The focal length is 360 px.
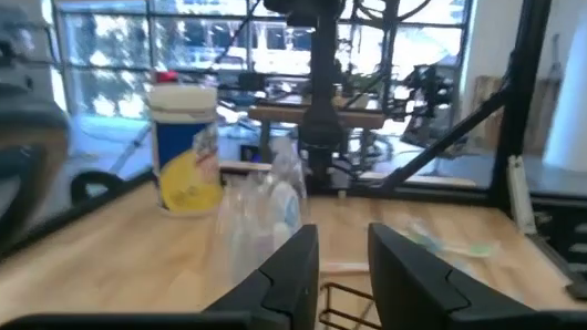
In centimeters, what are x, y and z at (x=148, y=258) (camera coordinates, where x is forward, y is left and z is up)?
(48.4, 19.1, -12.4)

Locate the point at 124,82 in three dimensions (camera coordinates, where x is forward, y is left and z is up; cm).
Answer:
(496.9, 227.1, 111.4)

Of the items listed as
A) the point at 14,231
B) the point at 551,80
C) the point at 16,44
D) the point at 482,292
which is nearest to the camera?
the point at 482,292

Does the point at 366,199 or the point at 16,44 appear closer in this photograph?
the point at 366,199

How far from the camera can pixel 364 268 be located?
46.0cm

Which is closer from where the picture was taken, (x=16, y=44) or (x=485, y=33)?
(x=16, y=44)

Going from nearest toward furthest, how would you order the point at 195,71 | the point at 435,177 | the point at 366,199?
the point at 366,199
the point at 435,177
the point at 195,71

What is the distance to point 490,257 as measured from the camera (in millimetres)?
500

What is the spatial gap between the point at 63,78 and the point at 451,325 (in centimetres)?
596.9

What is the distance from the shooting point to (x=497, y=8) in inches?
165.43

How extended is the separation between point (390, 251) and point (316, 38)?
0.618m

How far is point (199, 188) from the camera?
23.63 inches

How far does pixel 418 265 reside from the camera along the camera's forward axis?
0.075 m

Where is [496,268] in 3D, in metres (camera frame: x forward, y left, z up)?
(0.471, -0.278, -0.142)

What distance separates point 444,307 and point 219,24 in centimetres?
513.1

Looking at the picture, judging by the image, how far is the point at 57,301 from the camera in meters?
0.393

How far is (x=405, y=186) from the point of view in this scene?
28.87 inches

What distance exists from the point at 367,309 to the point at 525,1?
0.583 meters

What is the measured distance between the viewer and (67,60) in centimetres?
496.3

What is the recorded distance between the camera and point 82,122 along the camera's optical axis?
199.92 inches

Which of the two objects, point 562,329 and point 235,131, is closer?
point 562,329

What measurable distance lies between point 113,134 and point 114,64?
1002 millimetres

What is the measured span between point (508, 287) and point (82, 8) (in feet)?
18.841
